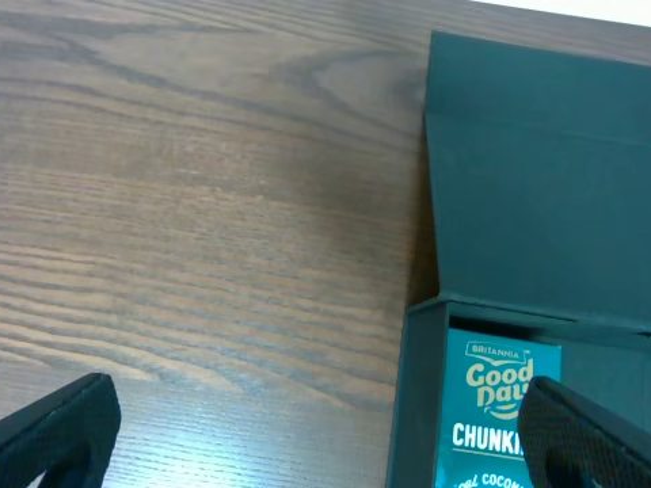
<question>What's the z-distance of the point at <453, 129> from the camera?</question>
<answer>Around 350 mm.</answer>
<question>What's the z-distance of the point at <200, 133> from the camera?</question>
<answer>Around 344 mm.</answer>
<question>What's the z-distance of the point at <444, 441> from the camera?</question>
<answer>Around 258 mm.</answer>
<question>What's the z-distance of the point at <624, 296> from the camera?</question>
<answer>Around 262 mm.</answer>
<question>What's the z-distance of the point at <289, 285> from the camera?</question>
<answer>Around 321 mm.</answer>
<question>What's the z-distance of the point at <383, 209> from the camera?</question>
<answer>Around 340 mm.</answer>
